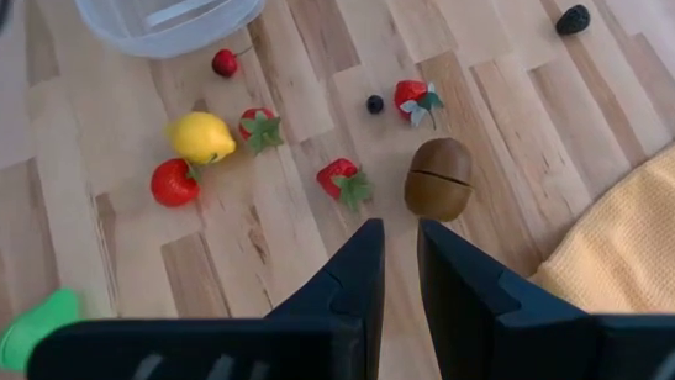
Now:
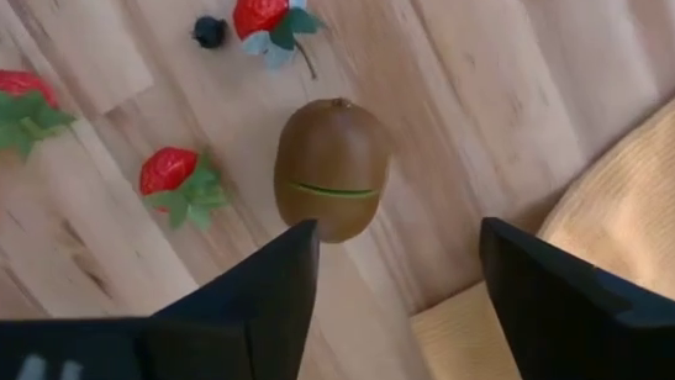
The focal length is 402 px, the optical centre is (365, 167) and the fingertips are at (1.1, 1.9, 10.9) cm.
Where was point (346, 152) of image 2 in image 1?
[456, 159]
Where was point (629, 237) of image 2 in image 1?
[624, 249]
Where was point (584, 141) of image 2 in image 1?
[589, 188]
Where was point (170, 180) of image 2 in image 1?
[345, 173]
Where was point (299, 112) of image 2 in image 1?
[424, 144]
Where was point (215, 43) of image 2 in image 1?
[377, 110]
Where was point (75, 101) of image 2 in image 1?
[284, 134]
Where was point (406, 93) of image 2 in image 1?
[481, 149]
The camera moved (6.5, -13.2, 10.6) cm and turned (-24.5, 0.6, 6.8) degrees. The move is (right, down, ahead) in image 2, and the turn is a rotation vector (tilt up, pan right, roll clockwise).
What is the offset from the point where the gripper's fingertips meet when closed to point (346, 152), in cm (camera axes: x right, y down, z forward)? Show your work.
In image 1: (456, 159)
Lens distortion: small
Corrected for the turn = (456, 159) rotated by (24.5, -0.6, -6.8) degrees = (449, -38)
Shift in y = -38 − 152 = -190 px
Pixels from centre = -38 − 167 = -205 px
Depth = (focal length × move down − pixels from centre × move ahead) ÷ shift = (402 × (-13.2) − (-205) × 10.6) ÷ (-190) = (-5306.4 − (-2173)) ÷ (-190) = -3133.4 ÷ (-190) = 16.5 cm
Right of the camera = (x − centre x) × depth ÷ focal length = (346 − 365) × 16.5 ÷ 402 = -0.8 cm
Down from the camera = (y − centre y) × depth ÷ focal length = (152 − 167) × 16.5 ÷ 402 = -0.6 cm
From the fingertips = (right, down, depth) − fingertips = (-0.8, -0.6, 16.5) − (1.1, 1.9, 10.9) = (-1.9, -2.5, 5.6) cm
Between the fingers? no
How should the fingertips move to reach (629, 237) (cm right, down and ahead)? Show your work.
In image 1: (624, 249)
Lens distortion: small
Corrected for the turn = (624, 249) rotated by (24.5, -0.6, -6.8) degrees = (621, 43)
Shift in y = 43 − 237 = -194 px
Pixels from centre = 43 − 167 = -124 px
Depth = (focal length × move down − pixels from centre × move ahead) ÷ shift = (402 × (-13.2) − (-124) × 10.6) ÷ (-194) = (-5306.4 − (-1314.4)) ÷ (-194) = -3992 ÷ (-194) = 20.6 cm
Right of the camera ≈ 13.7 cm
Down from the camera ≈ 3.6 cm
From the fingertips = (right, down, depth) − fingertips = (13.7, 3.6, 20.6) − (1.1, 1.9, 10.9) = (12.6, 1.7, 9.7) cm
Between the fingers? no
